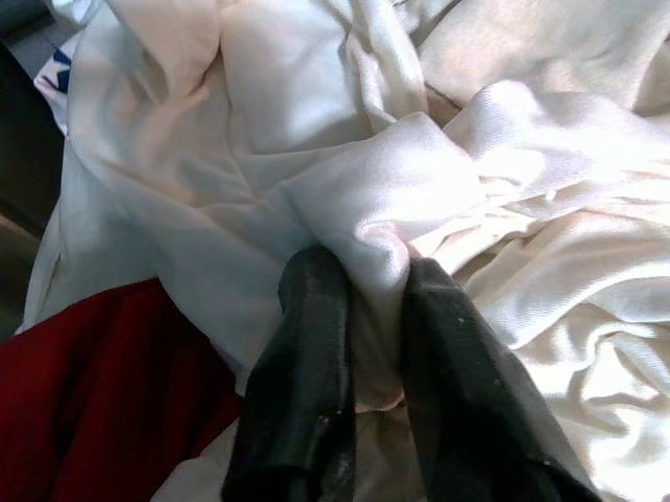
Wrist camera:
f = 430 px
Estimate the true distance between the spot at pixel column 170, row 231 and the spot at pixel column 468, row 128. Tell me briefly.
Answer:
Best guess: 0.088 m.
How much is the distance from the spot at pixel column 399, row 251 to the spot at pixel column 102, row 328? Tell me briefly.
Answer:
Just about 0.095 m.
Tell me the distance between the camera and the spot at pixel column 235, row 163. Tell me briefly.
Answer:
0.136 m from the camera.
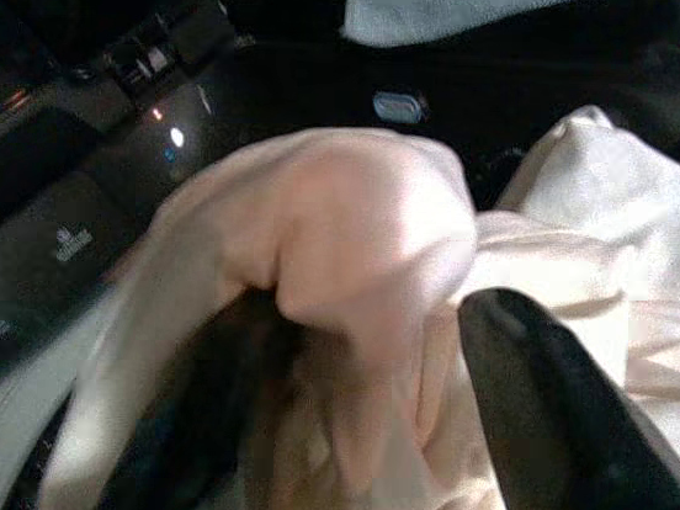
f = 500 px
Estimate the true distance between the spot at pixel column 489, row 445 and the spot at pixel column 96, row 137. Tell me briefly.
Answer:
Best guess: 0.330 m.
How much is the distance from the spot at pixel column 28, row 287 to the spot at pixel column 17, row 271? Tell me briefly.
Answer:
Just about 0.014 m.
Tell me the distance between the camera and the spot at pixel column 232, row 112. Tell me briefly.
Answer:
0.381 m from the camera.
